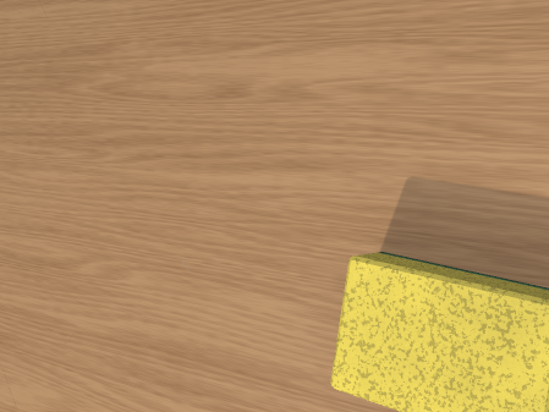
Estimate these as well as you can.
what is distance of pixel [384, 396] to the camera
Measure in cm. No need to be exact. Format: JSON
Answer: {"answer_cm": 30}
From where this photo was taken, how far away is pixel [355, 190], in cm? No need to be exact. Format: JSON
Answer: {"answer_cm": 35}
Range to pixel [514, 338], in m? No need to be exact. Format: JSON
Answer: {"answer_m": 0.26}
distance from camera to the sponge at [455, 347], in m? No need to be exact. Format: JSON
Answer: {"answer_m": 0.28}
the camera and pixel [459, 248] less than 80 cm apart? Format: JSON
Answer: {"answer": true}
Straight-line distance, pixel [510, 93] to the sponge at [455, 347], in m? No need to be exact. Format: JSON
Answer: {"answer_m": 0.13}
